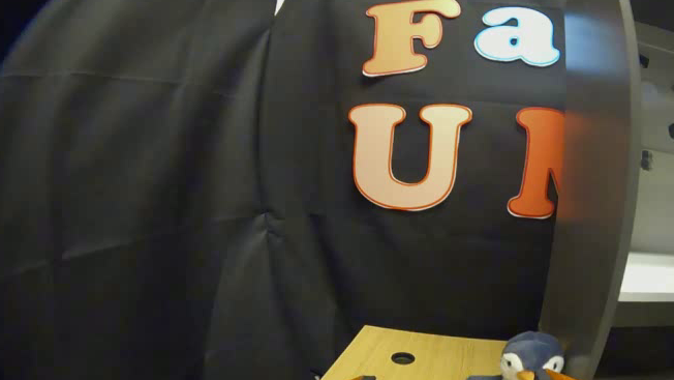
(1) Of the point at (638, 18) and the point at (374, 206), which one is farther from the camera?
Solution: The point at (374, 206).
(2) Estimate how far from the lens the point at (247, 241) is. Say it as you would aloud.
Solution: Ninety-one centimetres.
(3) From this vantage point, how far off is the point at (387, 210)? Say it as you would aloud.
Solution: Eighty-nine centimetres.
